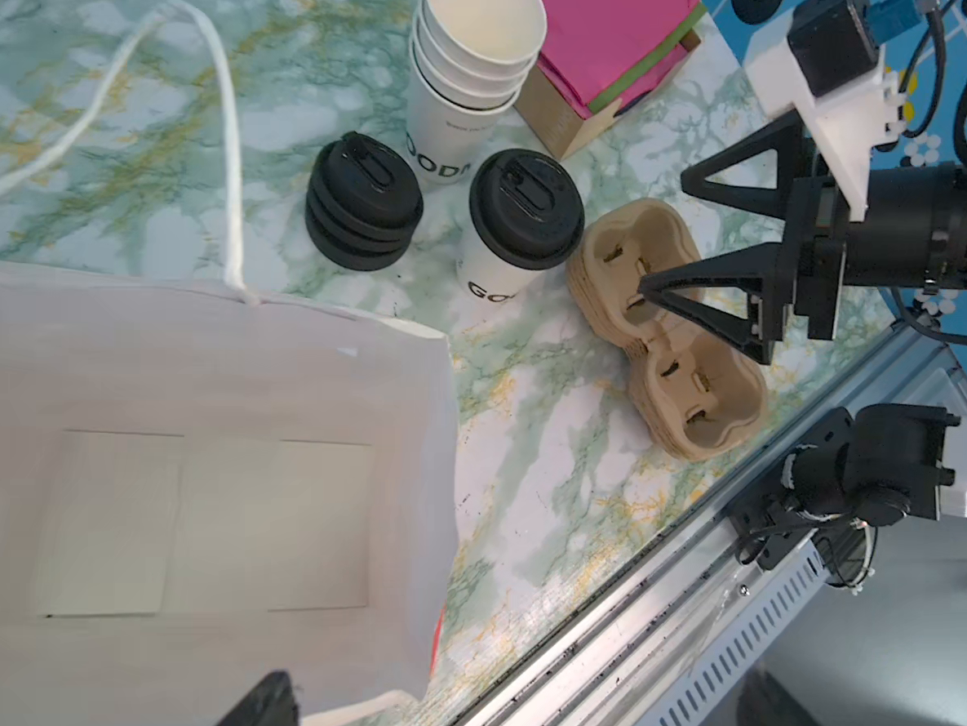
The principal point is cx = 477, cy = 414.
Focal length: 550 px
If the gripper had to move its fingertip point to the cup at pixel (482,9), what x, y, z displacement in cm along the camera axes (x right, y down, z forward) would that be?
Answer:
[-2.1, -28.6, 27.7]
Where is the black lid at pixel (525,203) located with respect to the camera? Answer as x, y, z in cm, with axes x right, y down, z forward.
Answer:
[0.9, -11.8, 38.8]
